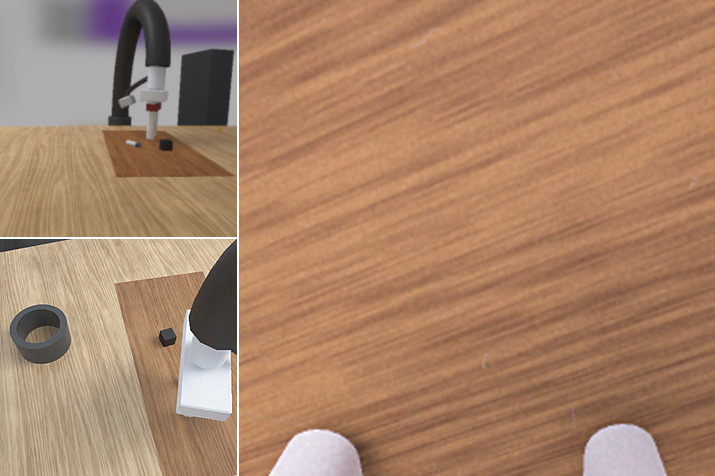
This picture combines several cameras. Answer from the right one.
quick q: the spot at pixel [628, 188] under 4 centimetres from the cam? Answer yes or no.
no

Now find how far the spot at pixel [650, 80] is from the spot at pixel [439, 216]. Give it in centimetres.
3.9

I'm wondering how far the spot at pixel [569, 79] is from the spot at pixel [706, 322]. Give it in centimetres.
4.8

Is the spot at pixel [569, 79] in excess of 10 centimetres from the lens? Answer yes or no.
no

Guess how far the spot at pixel [439, 216] is from the lens. Give it in centimetres.
8.7

Calculate the distance from the spot at pixel [369, 345] to the spot at pixel [611, 19]. Give it in centimetres.
6.6

